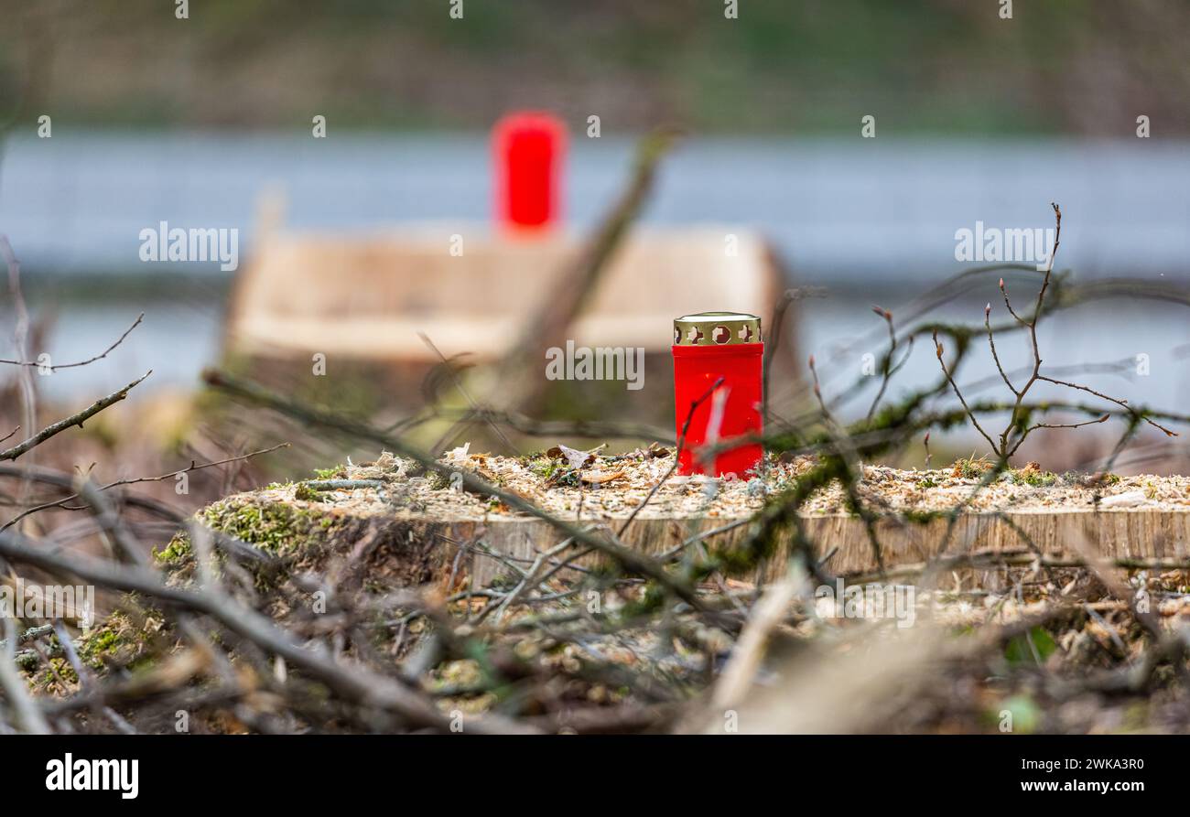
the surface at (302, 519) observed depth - 5 feet
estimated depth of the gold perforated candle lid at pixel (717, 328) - 5 feet
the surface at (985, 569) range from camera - 4 feet
